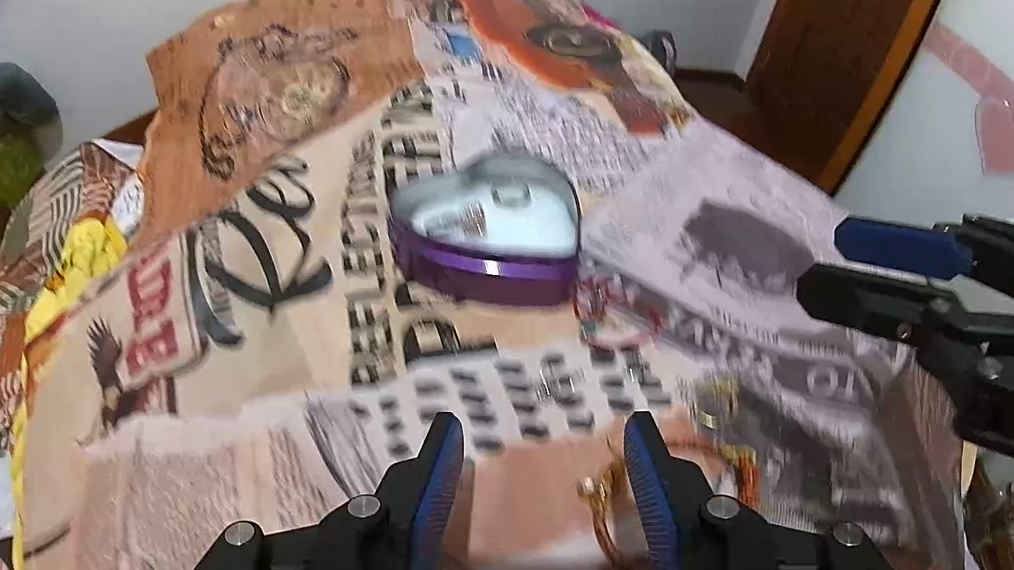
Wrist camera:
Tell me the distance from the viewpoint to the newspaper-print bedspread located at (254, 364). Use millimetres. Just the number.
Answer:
186
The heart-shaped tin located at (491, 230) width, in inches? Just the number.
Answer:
3.7
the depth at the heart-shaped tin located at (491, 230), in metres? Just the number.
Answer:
0.214
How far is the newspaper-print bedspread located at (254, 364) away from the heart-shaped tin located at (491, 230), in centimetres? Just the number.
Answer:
14.2
